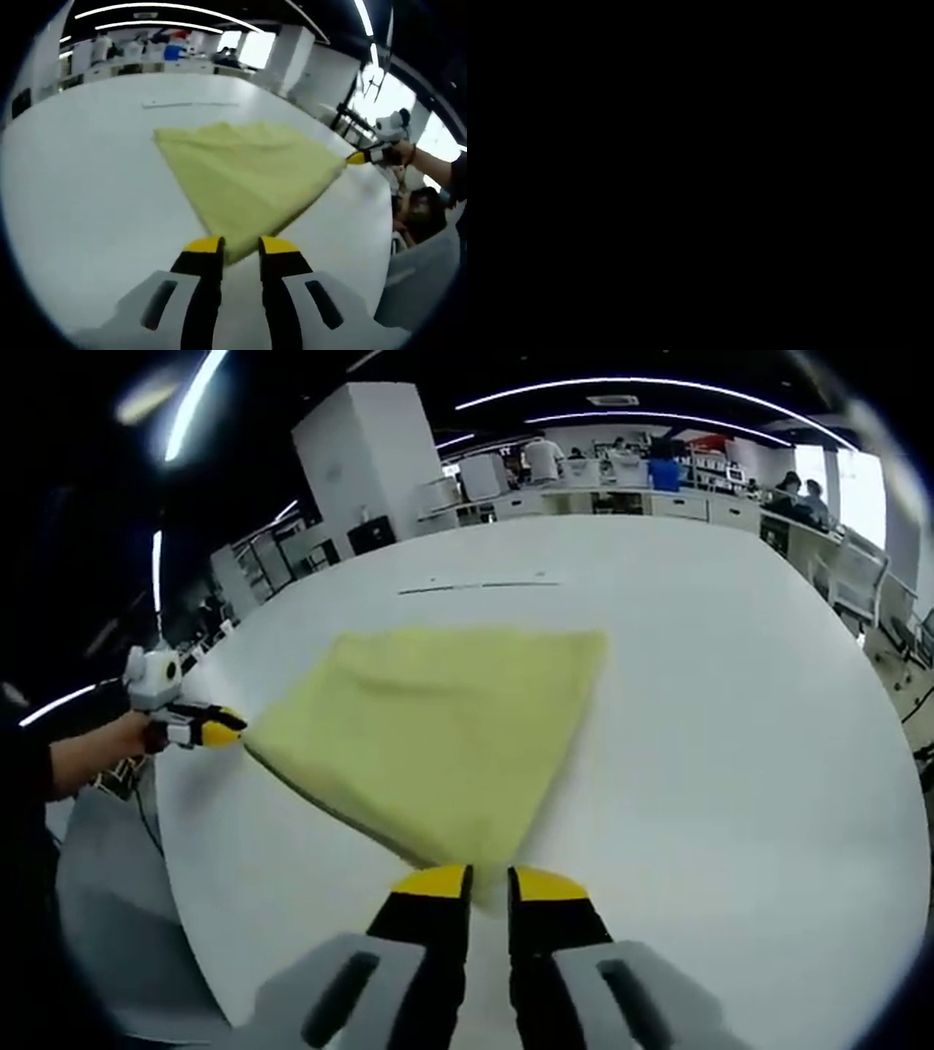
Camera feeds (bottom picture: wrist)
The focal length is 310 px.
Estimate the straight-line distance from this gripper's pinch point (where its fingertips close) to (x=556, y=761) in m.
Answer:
0.068

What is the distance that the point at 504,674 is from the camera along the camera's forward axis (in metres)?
0.243

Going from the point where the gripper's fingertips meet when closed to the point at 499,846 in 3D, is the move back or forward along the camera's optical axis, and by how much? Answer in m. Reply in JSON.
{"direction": "forward", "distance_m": 0.024}

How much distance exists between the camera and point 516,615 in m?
0.317

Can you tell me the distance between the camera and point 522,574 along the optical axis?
406 mm

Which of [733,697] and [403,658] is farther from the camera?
[403,658]

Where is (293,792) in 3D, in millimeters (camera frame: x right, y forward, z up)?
(-160, 220, -60)

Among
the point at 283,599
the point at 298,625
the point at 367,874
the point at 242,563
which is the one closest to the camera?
the point at 367,874

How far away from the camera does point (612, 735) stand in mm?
181

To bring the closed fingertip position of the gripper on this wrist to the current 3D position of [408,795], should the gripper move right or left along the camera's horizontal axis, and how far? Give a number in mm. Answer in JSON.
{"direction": "left", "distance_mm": 59}

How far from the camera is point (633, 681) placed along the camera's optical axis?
8.18 inches

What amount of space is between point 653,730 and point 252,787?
1.144ft

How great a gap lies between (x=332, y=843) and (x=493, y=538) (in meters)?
0.694

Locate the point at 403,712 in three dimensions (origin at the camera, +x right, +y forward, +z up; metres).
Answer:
(-0.065, 0.245, 0.008)

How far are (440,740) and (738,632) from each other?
29.2 centimetres

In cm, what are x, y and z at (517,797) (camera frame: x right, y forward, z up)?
(2.0, 16.9, -4.2)

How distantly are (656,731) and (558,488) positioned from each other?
235.8 cm

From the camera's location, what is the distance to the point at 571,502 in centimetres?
221.3

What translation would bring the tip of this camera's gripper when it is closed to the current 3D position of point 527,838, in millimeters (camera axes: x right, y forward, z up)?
(12, 25, -5)

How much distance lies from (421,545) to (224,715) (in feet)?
2.441

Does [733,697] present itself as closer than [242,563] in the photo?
Yes

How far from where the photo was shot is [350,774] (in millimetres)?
216

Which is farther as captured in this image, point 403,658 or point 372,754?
point 403,658

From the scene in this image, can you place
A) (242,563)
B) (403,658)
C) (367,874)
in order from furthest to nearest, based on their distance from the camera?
(242,563) > (403,658) > (367,874)

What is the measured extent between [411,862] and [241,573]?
6.831 m

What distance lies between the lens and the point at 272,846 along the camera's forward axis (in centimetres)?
18.6

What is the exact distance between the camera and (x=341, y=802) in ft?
0.655
